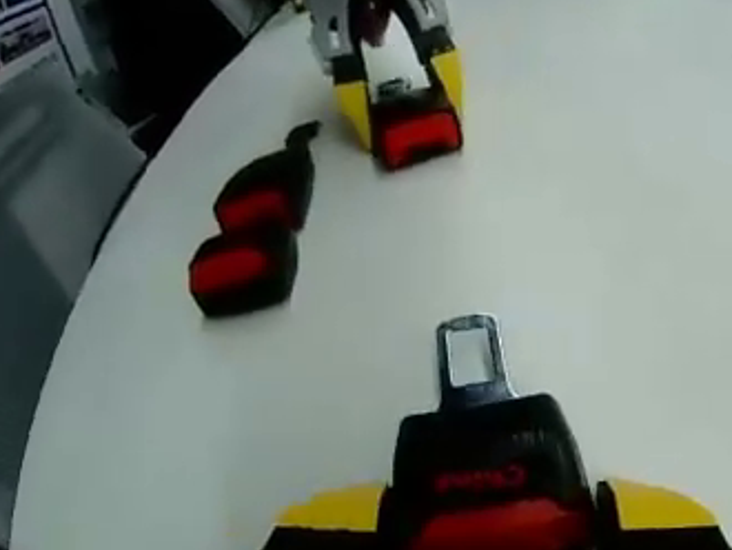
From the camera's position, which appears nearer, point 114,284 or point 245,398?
point 245,398

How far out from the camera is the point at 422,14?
0.940 ft

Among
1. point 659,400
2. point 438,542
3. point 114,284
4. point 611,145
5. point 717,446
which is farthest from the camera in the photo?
point 114,284

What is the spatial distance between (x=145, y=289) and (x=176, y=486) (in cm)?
18.5

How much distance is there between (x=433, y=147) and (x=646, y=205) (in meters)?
0.145

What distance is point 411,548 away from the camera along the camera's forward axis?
0.102 metres

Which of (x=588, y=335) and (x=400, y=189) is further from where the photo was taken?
(x=400, y=189)

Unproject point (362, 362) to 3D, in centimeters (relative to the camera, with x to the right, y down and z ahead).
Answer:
(-0.2, 3.9, 20.9)

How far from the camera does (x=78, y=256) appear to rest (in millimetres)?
413

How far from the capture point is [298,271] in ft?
0.911

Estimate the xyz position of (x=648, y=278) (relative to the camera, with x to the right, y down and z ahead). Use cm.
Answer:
(12.8, 0.1, 18.6)

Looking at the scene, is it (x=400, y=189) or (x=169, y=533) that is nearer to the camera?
(x=169, y=533)

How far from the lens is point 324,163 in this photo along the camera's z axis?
15.09 inches

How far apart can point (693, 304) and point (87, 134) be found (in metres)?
0.574

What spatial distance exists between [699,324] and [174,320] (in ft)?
0.968

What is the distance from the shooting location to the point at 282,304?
0.855 ft

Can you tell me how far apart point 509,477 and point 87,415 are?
26.4cm

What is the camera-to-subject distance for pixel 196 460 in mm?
199

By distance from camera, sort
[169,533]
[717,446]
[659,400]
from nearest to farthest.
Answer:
[717,446] → [659,400] → [169,533]

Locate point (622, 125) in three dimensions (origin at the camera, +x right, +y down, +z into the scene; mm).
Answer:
(181, -112, 291)

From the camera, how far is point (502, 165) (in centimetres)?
29.6

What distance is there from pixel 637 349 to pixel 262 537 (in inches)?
6.60

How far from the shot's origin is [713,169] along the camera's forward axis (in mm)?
225
